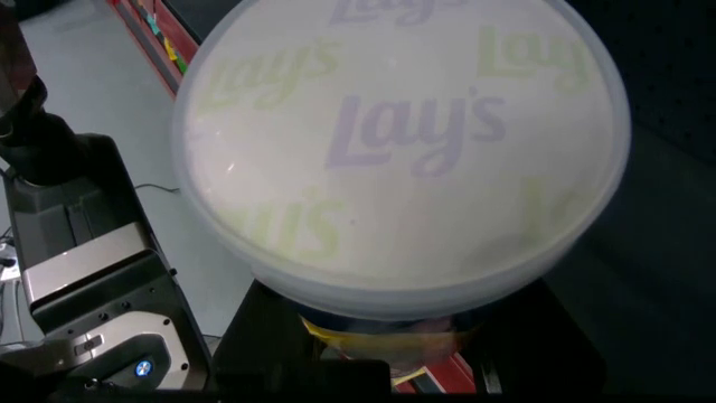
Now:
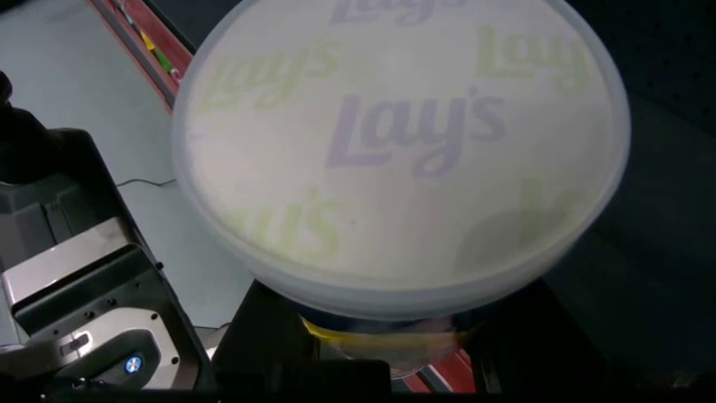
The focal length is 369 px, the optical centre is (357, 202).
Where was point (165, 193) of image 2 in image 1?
[176, 199]
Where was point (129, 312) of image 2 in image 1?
[142, 316]
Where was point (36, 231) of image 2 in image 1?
[58, 231]
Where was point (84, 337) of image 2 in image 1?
[98, 338]
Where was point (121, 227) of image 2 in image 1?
[139, 232]
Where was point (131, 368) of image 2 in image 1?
[141, 372]
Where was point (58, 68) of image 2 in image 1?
[81, 73]
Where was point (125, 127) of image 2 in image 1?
[142, 132]
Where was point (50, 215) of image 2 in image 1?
[72, 217]
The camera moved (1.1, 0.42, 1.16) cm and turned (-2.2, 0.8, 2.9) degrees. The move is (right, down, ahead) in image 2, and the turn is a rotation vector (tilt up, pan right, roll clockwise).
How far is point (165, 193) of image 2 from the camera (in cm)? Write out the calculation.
In image 1: (176, 199)
Lens distortion: small
Corrected for the turn = (176, 199) rotated by (2.2, -0.8, -2.9) degrees = (169, 194)
Parallax in x = 169 - 165 = 4 px, too small to triangulate
Depth: about 139.5 cm
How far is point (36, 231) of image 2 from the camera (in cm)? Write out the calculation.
In image 1: (58, 231)
Lens distortion: small
Corrected for the turn = (58, 231) rotated by (2.2, -0.8, -2.9) degrees = (52, 232)
Parallax in x = 52 - 36 = 16 px
Pixels from centre = 52 - 357 = -305 px
Depth = (focal length * move right - pixels from centre * move ahead) / parallax = (369 * 1.1 - (-305) * 1.16) / 16 = (405.9 - (-353.8)) / 16 = 759.7 / 16 = 47.5 cm
